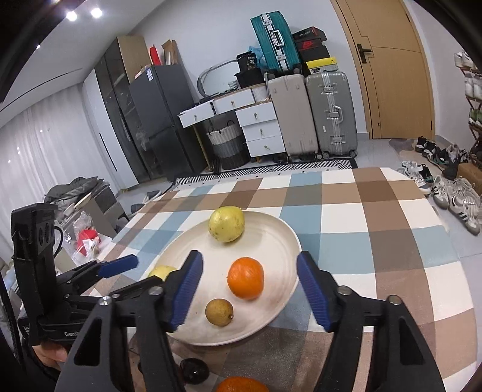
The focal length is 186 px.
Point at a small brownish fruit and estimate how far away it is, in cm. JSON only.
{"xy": [219, 311], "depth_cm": 16.2}
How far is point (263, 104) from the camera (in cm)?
152.1
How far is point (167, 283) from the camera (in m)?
0.081
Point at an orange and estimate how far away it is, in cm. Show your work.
Position in the image: (246, 277)
Endpoints: (226, 278), (264, 278)
Span in the image = 264 - 226 = 38 px
Actual span: about 3.9 cm
Distance = focal length * actual span / span in the image = 186 * 3.9 / 38 = 19.1 cm
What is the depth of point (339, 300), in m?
0.069
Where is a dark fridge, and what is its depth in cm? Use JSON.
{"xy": [156, 120], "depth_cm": 189.1}
